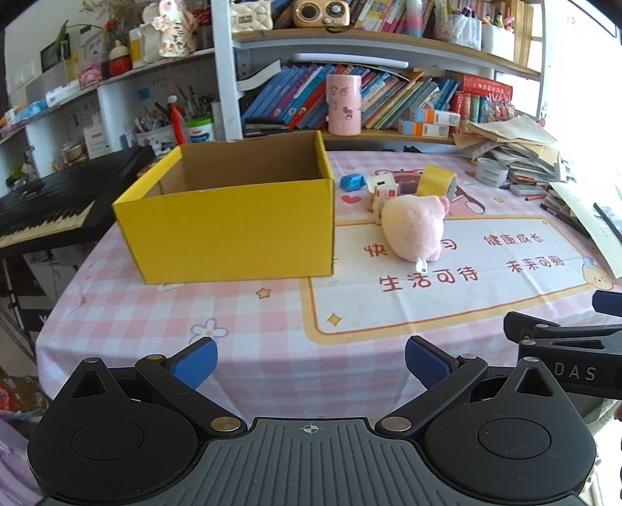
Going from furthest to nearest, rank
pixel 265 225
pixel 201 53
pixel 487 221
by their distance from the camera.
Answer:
pixel 201 53
pixel 487 221
pixel 265 225

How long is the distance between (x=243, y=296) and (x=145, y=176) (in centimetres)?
20.1

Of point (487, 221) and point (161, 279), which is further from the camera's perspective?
point (487, 221)

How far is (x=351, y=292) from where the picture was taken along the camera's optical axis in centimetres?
30.9

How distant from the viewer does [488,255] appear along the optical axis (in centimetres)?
35.3

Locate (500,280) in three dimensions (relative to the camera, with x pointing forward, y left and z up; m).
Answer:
(0.315, -0.240, -0.015)

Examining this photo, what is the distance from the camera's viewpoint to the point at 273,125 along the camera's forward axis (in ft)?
2.31

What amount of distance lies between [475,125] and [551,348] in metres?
0.74

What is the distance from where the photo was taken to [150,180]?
324 mm

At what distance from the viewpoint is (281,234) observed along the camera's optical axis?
0.945 feet

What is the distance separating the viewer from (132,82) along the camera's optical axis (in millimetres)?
702

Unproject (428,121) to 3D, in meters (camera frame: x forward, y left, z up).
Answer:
(0.683, -0.319, 0.404)

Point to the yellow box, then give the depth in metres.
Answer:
[229,217], 0.271 metres

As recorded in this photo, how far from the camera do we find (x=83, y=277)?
0.34 m

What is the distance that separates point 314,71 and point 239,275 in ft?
2.03

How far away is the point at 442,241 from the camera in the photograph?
38.1cm

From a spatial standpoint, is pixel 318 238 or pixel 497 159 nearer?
pixel 318 238

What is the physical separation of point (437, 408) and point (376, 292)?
0.25 metres
